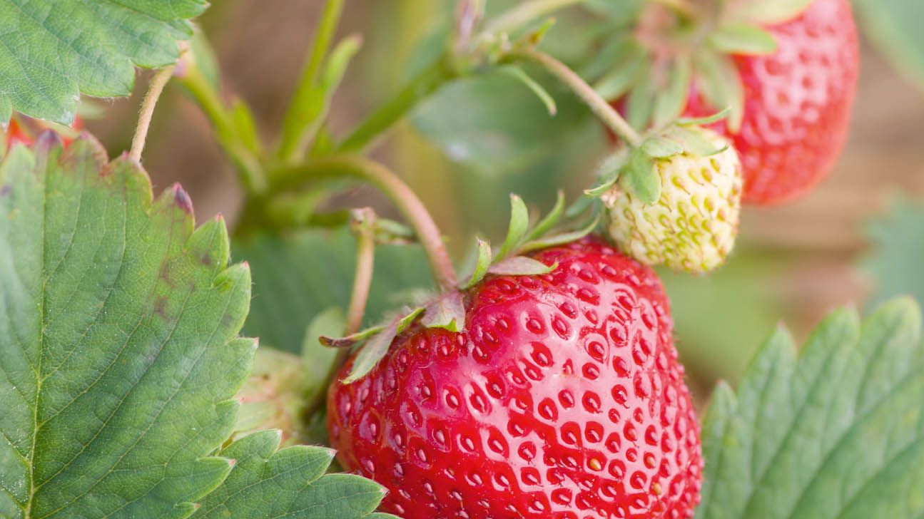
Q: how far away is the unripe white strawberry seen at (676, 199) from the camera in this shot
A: It's about 7.2 in away.
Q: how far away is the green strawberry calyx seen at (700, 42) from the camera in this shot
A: It's about 8.1 in away.
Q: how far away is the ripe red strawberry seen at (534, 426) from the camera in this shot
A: It's about 6.9 in away.
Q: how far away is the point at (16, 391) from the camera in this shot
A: It's about 6.7 in away.
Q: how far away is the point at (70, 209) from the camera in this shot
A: It's about 6.8 in away.
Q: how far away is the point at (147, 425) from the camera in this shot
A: It's about 6.7 in away.
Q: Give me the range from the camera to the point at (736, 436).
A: Roughly 7.8 in.
